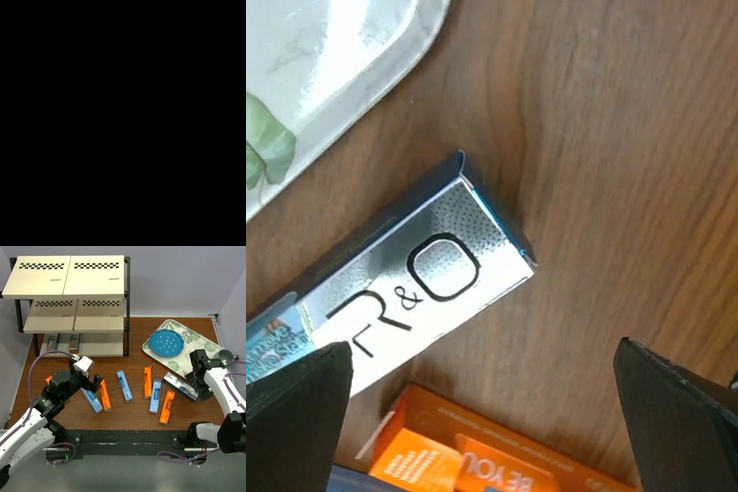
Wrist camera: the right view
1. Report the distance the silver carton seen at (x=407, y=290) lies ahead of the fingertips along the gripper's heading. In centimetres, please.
3.4 cm
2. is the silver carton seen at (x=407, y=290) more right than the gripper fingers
No
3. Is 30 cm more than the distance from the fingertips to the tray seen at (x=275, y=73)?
Yes
